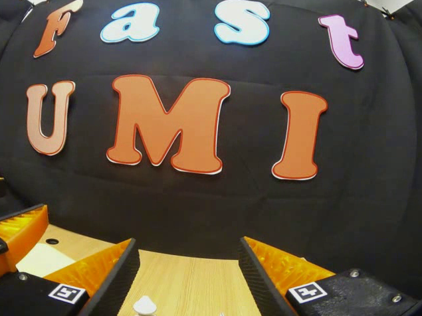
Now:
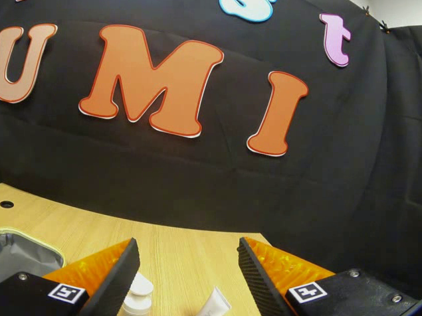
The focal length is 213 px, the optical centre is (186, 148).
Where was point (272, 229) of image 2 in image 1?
[316, 253]
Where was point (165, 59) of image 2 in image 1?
[175, 102]
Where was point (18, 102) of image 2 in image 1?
[55, 154]
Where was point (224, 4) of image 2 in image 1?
[220, 33]
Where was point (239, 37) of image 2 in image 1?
[242, 64]
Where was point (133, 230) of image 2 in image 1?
[170, 263]
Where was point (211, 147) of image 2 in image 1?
[235, 180]
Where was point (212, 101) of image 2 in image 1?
[228, 135]
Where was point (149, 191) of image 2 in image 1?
[183, 227]
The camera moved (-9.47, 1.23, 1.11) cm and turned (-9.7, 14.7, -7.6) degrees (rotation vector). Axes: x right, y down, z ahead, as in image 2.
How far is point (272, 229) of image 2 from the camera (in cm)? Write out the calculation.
Same point in image 1: (316, 253)
Lens distortion: too large to triangulate
Depth by eye ≈ 75.8 cm
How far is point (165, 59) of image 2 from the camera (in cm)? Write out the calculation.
Same point in image 1: (175, 102)
Lens distortion: too large to triangulate
Depth by eye ≈ 53.2 cm
